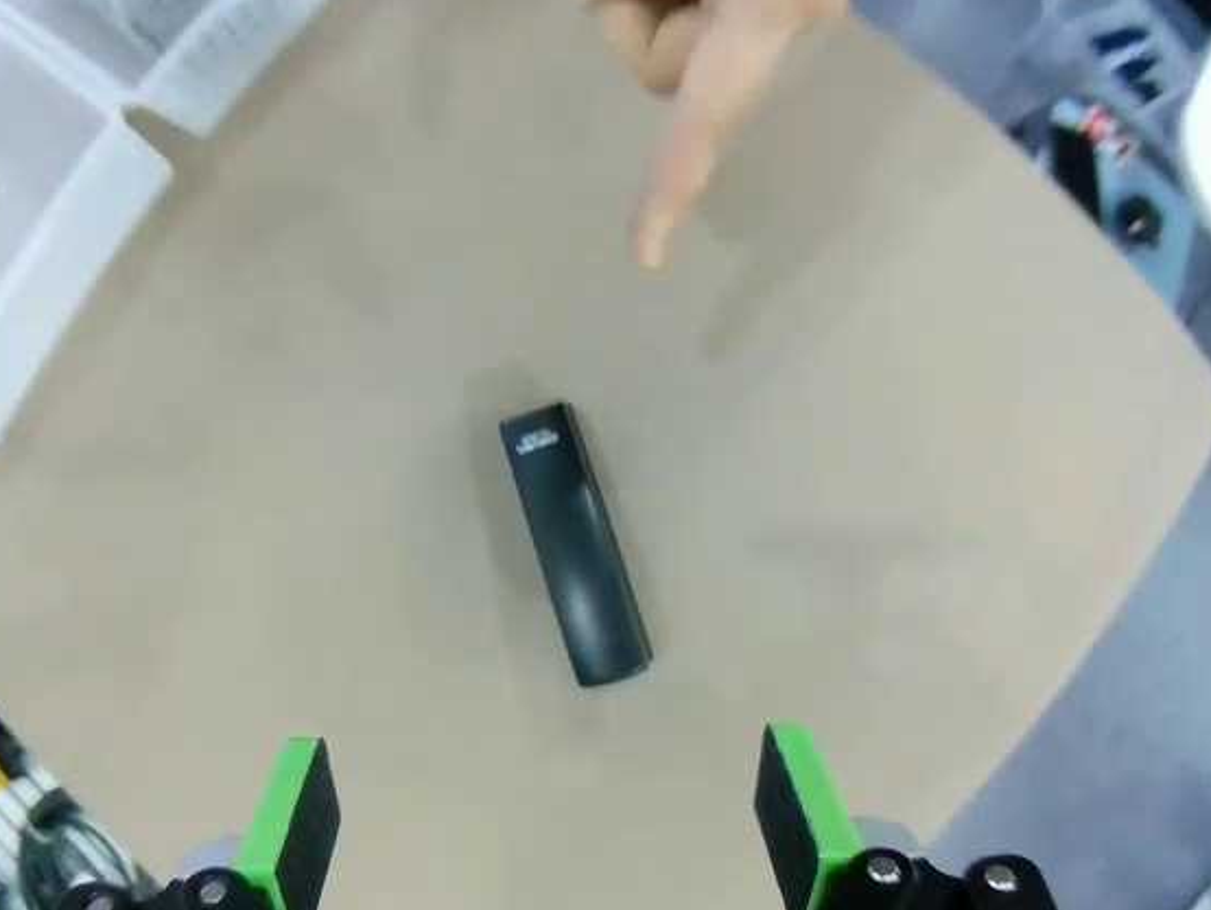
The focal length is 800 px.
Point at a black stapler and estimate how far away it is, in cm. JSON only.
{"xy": [573, 545], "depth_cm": 29.9}
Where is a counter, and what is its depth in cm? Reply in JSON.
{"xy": [272, 550], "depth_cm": 36.2}
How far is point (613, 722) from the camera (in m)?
0.352
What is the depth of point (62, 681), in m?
0.379
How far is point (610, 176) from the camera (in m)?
0.336
